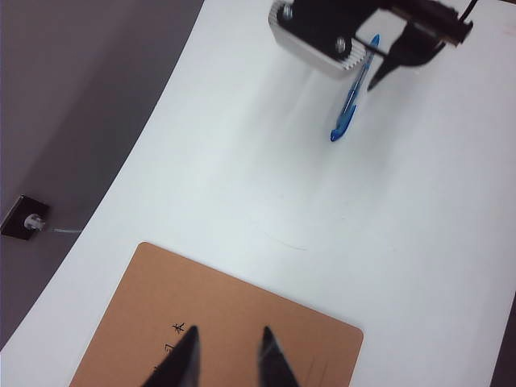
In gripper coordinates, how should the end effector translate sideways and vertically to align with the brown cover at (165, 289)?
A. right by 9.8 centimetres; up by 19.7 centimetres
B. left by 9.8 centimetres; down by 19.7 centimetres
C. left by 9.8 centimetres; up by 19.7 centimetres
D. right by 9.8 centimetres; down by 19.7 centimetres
B
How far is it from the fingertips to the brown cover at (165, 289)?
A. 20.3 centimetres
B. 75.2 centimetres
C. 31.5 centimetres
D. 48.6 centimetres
C
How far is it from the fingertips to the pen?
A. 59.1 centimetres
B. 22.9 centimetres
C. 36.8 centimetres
C
